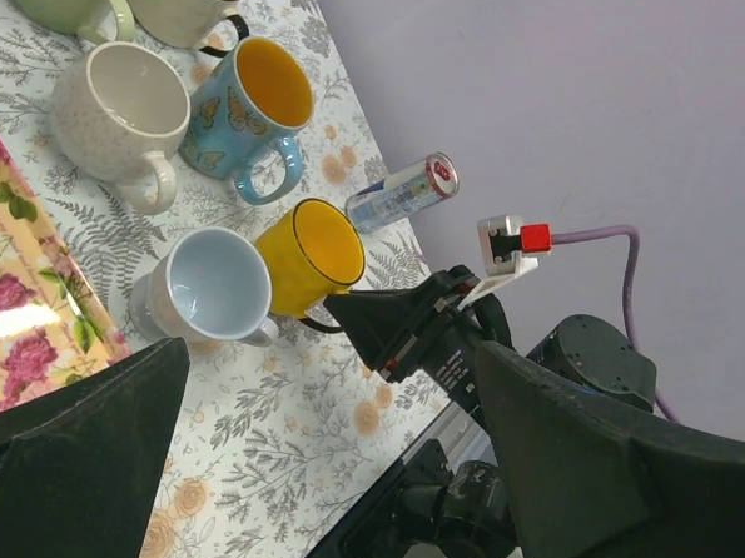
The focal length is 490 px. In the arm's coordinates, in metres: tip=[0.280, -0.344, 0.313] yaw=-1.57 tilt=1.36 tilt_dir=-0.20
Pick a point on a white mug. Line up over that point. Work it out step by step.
White mug: pixel (207, 293)
Spot straight below the gripper: (47, 430)
Gap right in the image ≈ 0.085 m
Gap up in the image ≈ 0.115 m
Image right, in the arm's axes = (cos(yaw), sin(yaw)) = (cos(-1.57), sin(-1.57)) = (0.001, -1.000)
Image up, in the arm's axes = (-sin(yaw), cos(yaw)) = (1.000, 0.001)
Move = gap right × image right + gap up × image up = 0.085 × (0.001, -1.000) + 0.115 × (1.000, 0.001) = (0.115, -0.085) m
Target = tip + move = (0.280, -0.344) + (0.115, -0.085) = (0.395, -0.429) m
Length of the move = √(0.115² + (-0.085)²) = 0.143 m
Lined up already (within 0.02 m)? 0.143 ≥ 0.02, so no
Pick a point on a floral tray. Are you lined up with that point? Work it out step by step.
Floral tray: pixel (28, 329)
Spot straight below the gripper: (47, 430)
Gap right in the image ≈ -0.028 m
Gap up in the image ≈ 0.067 m
Image right, in the arm's axes = (cos(yaw), sin(yaw)) = (cos(-1.57), sin(-1.57)) = (0.001, -1.000)
Image up, in the arm's axes = (-sin(yaw), cos(yaw)) = (1.000, 0.001)
Move = gap right × image right + gap up × image up = -0.028 × (0.001, -1.000) + 0.067 × (1.000, 0.001) = (0.067, 0.028) m
Target = tip + move = (0.280, -0.344) + (0.067, 0.028) = (0.347, -0.316) m
Length of the move = √(0.067² + 0.028²) = 0.073 m
Lined up (within 0.02 m)? 0.073 ≥ 0.02, so no
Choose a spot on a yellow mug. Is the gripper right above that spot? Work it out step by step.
Yellow mug: pixel (321, 233)
Spot straight below the gripper: (47, 430)
Gap right in the image ≈ 0.174 m
Gap up in the image ≈ 0.192 m
Image right, in the arm's axes = (cos(yaw), sin(yaw)) = (cos(-1.57), sin(-1.57)) = (0.001, -1.000)
Image up, in the arm's axes = (-sin(yaw), cos(yaw)) = (1.000, 0.001)
Move = gap right × image right + gap up × image up = 0.174 × (0.001, -1.000) + 0.192 × (1.000, 0.001) = (0.192, -0.174) m
Target = tip + move = (0.280, -0.344) + (0.192, -0.174) = (0.472, -0.518) m
Length of the move = √(0.192² + (-0.174)²) = 0.259 m
Lined up (within 0.02 m)? 0.259 ≥ 0.02, so no
